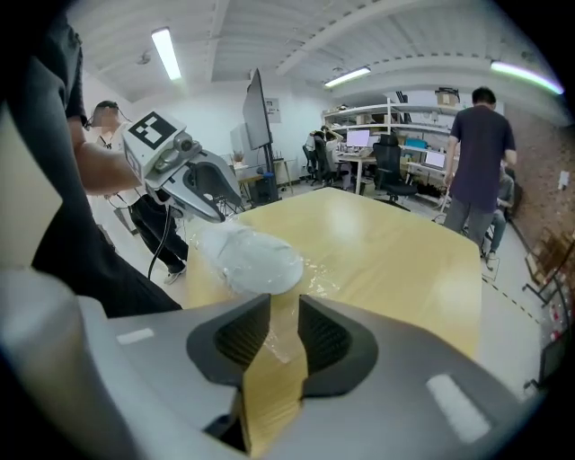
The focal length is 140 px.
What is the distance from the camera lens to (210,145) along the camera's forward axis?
2346 mm

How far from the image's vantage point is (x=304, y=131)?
3115mm

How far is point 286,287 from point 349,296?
94 millimetres

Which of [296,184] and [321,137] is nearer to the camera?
[321,137]

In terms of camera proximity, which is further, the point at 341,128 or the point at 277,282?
the point at 341,128

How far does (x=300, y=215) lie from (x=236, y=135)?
2695 mm

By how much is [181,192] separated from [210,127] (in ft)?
10.54

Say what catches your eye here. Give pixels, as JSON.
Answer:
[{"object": "shoe", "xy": [253, 255]}]

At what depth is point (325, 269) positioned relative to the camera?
0.730ft

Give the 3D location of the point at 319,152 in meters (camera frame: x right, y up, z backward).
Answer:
(0.579, 1.326, -2.176)

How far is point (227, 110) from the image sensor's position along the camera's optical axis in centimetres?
218.6

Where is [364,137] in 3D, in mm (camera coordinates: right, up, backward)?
(1592, 1833, -2251)

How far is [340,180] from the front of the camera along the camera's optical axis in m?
2.80

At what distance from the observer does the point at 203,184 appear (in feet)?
0.60

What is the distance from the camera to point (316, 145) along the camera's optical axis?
2.11m

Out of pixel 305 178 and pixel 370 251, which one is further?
pixel 305 178

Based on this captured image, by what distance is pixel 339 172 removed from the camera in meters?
2.25

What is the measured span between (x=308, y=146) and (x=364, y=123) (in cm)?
198.1
